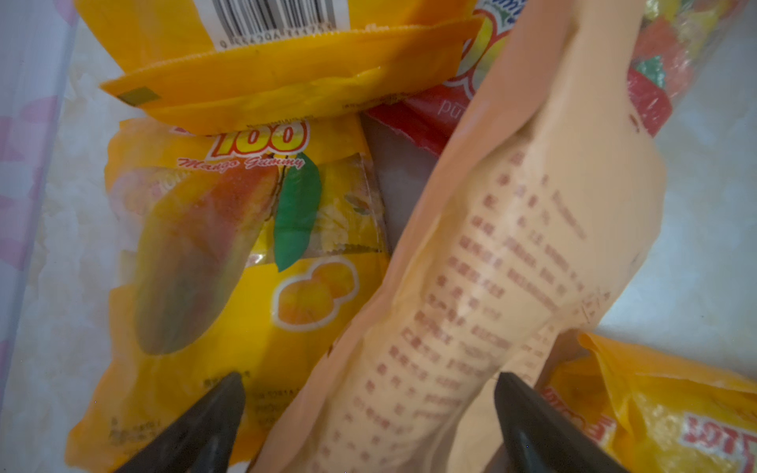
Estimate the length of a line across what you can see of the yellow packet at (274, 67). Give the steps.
True span ≈ 12.3 cm
Edge pixels: (122, 67), (457, 67)
Apparent span = 457 - 122 = 335 px
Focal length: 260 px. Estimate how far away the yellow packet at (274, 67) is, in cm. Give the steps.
Distance from the camera = focal length * true span / apparent span = 260 * 12.3 / 335 = 9.5 cm
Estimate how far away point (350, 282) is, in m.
0.106
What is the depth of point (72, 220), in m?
0.198
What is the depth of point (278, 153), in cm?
12.0
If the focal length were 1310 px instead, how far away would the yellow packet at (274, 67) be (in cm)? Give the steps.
Distance from the camera = focal length * true span / apparent span = 1310 * 12.3 / 335 = 48.1 cm
